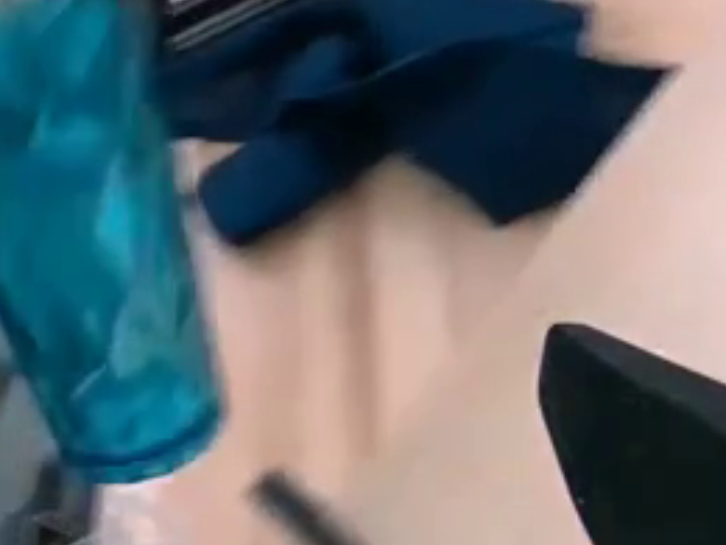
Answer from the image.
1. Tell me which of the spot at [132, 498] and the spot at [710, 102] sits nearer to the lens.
spot at [710, 102]
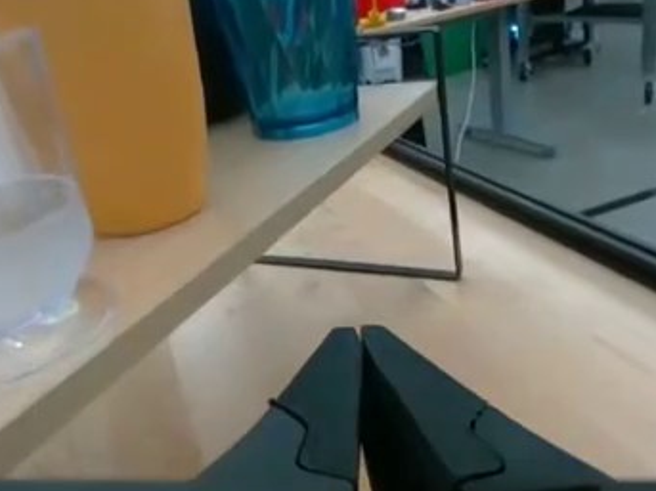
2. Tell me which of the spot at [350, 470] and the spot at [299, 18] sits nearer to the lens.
spot at [350, 470]
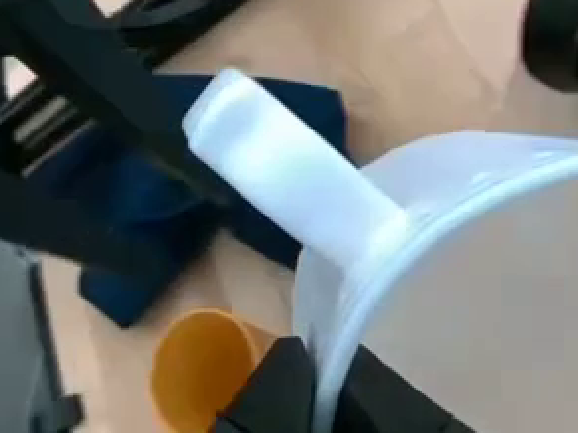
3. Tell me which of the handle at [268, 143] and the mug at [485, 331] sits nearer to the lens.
handle
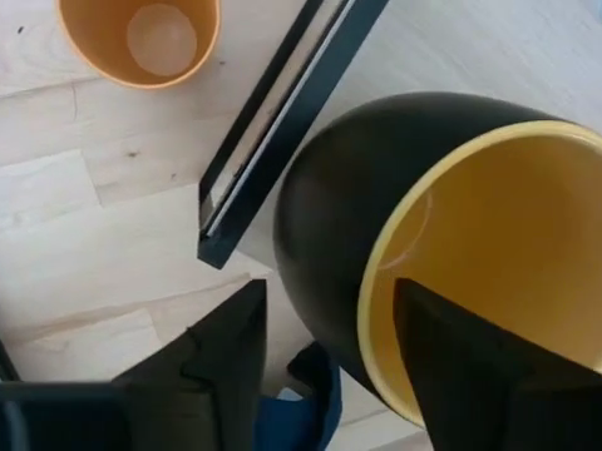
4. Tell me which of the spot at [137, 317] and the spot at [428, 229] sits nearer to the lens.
spot at [428, 229]
